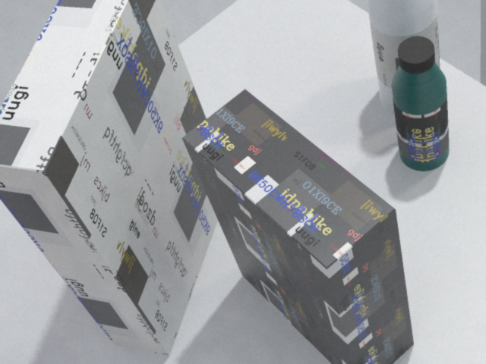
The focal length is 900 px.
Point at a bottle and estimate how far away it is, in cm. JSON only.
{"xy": [421, 106], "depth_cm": 76.1}
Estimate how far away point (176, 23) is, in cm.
229.6
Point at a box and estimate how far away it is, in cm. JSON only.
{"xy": [305, 233], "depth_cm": 58.0}
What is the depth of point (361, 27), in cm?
95.8
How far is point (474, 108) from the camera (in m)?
0.868
